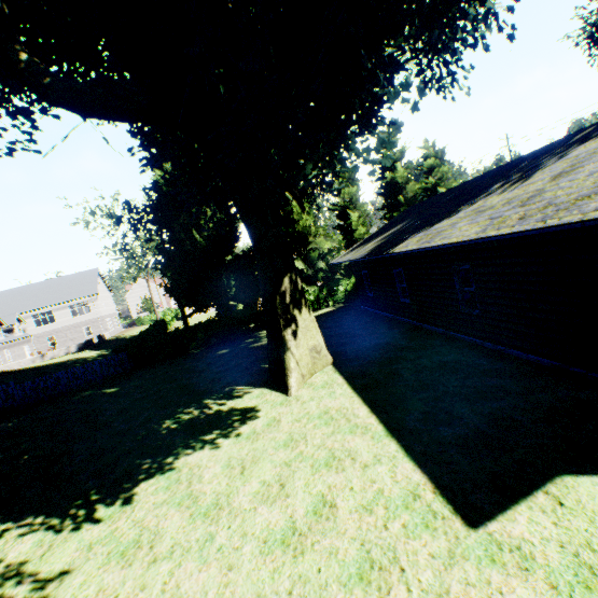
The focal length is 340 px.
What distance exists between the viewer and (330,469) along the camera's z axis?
22.4ft

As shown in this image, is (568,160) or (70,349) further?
(70,349)

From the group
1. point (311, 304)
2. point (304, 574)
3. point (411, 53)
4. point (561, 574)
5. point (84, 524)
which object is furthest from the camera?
point (311, 304)

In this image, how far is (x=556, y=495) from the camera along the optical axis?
491 cm

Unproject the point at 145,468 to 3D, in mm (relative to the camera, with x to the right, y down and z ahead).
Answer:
(-4044, 4481, 8882)

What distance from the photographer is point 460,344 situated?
470 inches

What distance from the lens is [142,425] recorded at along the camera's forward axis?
12236mm

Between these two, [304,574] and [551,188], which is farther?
[551,188]

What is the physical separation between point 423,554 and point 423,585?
0.44 meters

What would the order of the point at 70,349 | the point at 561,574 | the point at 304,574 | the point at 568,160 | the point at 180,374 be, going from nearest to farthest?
1. the point at 561,574
2. the point at 304,574
3. the point at 568,160
4. the point at 180,374
5. the point at 70,349

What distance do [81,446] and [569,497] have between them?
1335 cm

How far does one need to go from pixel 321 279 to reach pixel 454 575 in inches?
986

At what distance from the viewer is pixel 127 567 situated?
5.56 metres

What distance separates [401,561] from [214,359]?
17013mm

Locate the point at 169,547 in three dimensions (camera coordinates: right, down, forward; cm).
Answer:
(-223, 429, 577)

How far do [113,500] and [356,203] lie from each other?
1125 inches

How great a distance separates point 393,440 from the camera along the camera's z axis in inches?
286

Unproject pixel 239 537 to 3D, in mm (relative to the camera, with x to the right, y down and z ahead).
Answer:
(-989, 3971, 5610)

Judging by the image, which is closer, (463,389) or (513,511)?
(513,511)

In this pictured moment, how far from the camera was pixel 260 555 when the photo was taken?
16.8ft

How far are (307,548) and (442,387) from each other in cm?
562

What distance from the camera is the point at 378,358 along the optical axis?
12720 millimetres

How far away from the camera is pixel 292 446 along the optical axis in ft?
26.4
